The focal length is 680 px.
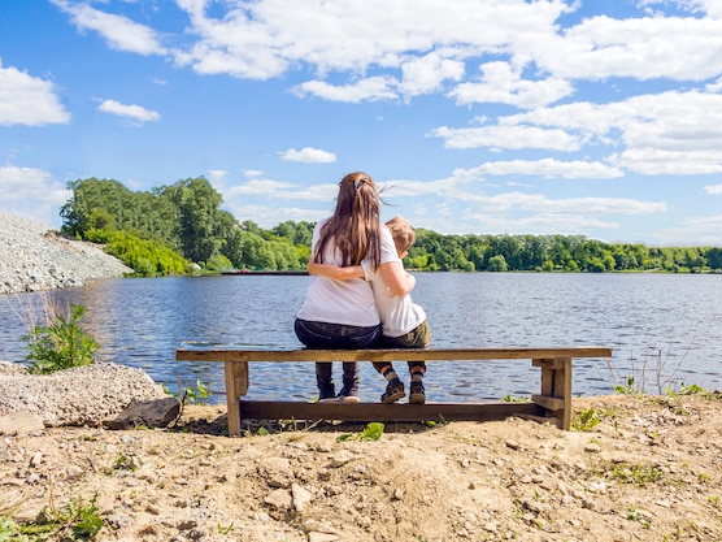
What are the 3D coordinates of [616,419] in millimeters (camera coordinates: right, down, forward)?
(2456, 1425, 6541)

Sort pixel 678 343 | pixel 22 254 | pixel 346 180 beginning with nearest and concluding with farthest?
pixel 346 180, pixel 678 343, pixel 22 254

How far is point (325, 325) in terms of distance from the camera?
5.93 metres

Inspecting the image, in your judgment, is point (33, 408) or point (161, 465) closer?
point (161, 465)

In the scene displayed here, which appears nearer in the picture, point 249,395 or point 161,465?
point 161,465

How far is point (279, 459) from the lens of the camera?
4.49m

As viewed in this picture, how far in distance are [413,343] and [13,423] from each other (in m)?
3.47

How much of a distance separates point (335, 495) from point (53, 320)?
265 inches

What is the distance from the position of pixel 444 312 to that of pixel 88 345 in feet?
80.1

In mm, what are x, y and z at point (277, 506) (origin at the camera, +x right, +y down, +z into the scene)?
(-492, 1382, 4002)

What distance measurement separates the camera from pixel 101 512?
12.7 ft

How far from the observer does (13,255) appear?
50.2 meters

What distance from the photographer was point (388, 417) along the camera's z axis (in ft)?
19.6

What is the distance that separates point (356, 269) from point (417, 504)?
229 cm

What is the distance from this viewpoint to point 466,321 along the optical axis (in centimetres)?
2775

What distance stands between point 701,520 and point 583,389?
8895 mm

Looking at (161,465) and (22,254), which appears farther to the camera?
(22,254)

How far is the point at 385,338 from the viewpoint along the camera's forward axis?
6.15 meters

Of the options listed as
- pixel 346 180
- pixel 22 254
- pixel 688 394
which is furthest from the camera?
pixel 22 254

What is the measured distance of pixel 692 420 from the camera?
6.36 meters

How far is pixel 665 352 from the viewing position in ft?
63.1

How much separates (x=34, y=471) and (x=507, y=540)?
10.2ft

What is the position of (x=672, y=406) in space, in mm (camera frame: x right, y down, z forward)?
(3183, 1382, 6953)
